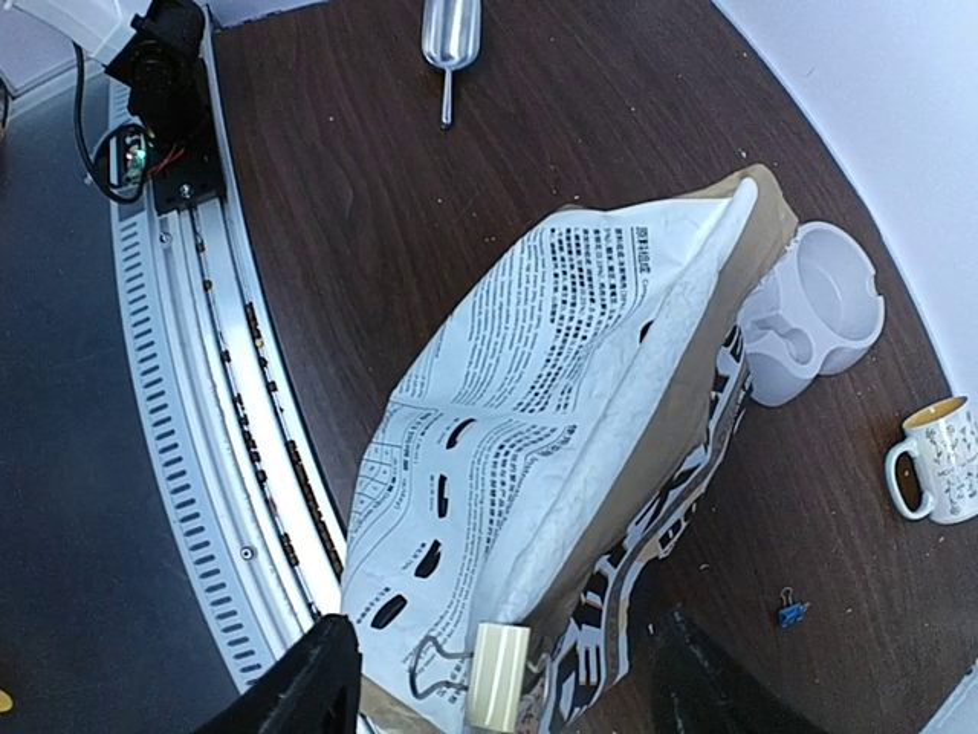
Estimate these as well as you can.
how far sideways is the blue binder clip from the tool tip
No need to be exact. -> 10 in right
Is the blue binder clip beyond where the jaws end up after a 5 in advance along their pointing direction? -> Yes
